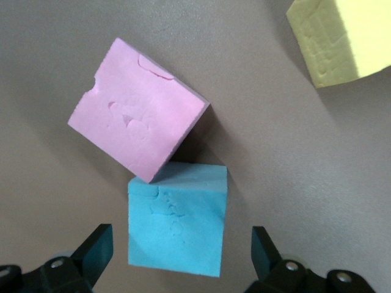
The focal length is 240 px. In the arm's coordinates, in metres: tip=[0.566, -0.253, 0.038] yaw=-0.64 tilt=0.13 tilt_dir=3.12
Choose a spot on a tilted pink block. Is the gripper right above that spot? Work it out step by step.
Tilted pink block: at (137, 110)
Going straight down, the gripper lands at: (182, 238)
Error right in the picture: about -0.021 m
Error up in the picture: about 0.089 m
Picture right, in the arm's axes = (cos(yaw), sin(yaw)) = (cos(-0.64), sin(-0.64)) = (0.802, -0.597)
Picture up, in the arm's axes = (-sin(yaw), cos(yaw)) = (0.597, 0.802)
Move = error right * picture right + error up * picture up = -0.021 * (0.802, -0.597) + 0.089 * (0.597, 0.802) = (0.036, 0.084) m
Target = tip + move = (0.566, -0.253) + (0.036, 0.084) = (0.602, -0.169) m
Distance to move = sqrt(0.036^2 + 0.084^2) = 0.091 m
Lined up (within 0.02 m)? 0.091 >= 0.02, so no
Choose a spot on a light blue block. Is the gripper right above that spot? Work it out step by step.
Light blue block: at (178, 223)
Going straight down, the gripper lands at: (182, 238)
Error right in the picture: about 0.000 m
Error up in the picture: about 0.019 m
Picture right, in the arm's axes = (cos(yaw), sin(yaw)) = (cos(-0.64), sin(-0.64)) = (0.802, -0.597)
Picture up, in the arm's axes = (-sin(yaw), cos(yaw)) = (0.597, 0.802)
Move = error right * picture right + error up * picture up = 0.000 * (0.802, -0.597) + 0.019 * (0.597, 0.802) = (0.011, 0.015) m
Target = tip + move = (0.566, -0.253) + (0.011, 0.015) = (0.577, -0.238) m
Distance to move = sqrt(0.011^2 + 0.015^2) = 0.019 m
Lined up (within 0.02 m)? 0.019 < 0.02, so yes
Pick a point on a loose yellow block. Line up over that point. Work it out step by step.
Loose yellow block: at (342, 36)
Going straight down, the gripper lands at: (182, 238)
Error right in the picture: about 0.088 m
Error up in the picture: about 0.123 m
Picture right, in the arm's axes = (cos(yaw), sin(yaw)) = (cos(-0.64), sin(-0.64)) = (0.802, -0.597)
Picture up, in the arm's axes = (-sin(yaw), cos(yaw)) = (0.597, 0.802)
Move = error right * picture right + error up * picture up = 0.088 * (0.802, -0.597) + 0.123 * (0.597, 0.802) = (0.144, 0.046) m
Target = tip + move = (0.566, -0.253) + (0.144, 0.046) = (0.710, -0.207) m
Distance to move = sqrt(0.144^2 + 0.046^2) = 0.151 m
Already lined up (within 0.02 m)? 0.151 >= 0.02, so no
